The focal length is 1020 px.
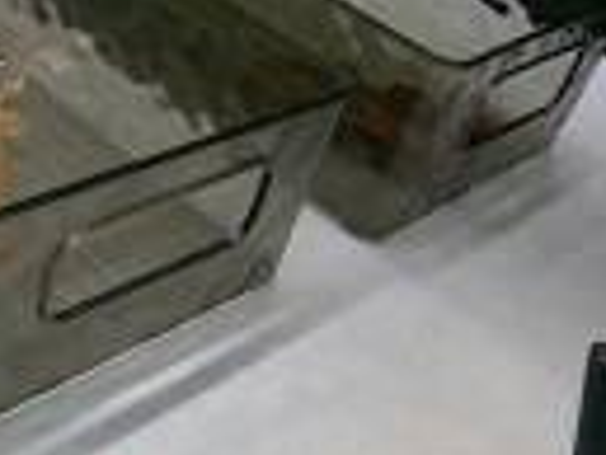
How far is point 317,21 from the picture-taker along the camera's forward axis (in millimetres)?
376

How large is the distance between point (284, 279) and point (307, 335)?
0.093ft

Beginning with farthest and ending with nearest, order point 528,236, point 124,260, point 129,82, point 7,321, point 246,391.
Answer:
point 528,236
point 129,82
point 124,260
point 246,391
point 7,321

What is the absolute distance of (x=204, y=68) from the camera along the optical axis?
354mm

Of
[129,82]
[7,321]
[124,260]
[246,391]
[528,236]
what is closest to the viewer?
[7,321]

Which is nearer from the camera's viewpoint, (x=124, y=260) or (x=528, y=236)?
(x=124, y=260)

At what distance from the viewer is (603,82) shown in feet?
1.916

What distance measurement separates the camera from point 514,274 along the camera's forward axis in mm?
408

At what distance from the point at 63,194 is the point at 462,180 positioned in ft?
0.760

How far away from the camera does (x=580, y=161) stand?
0.502 metres

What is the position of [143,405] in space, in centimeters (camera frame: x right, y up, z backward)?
(-4.7, -5.2, -29.1)

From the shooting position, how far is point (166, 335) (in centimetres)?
31.8

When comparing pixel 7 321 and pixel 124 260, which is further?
pixel 124 260

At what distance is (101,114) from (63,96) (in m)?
0.022

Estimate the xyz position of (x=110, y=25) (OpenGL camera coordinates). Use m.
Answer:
(-0.072, 0.074, -0.377)

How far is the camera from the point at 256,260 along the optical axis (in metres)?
0.334

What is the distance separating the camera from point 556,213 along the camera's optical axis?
0.455 m

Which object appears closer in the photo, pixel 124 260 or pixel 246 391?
pixel 246 391

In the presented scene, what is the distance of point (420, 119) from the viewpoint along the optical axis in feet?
1.207

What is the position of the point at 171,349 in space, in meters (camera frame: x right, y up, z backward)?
(-0.041, -0.038, -0.313)

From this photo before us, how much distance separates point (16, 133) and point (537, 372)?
0.205 meters

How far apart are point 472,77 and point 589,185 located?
14.2cm

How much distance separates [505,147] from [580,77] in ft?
0.176
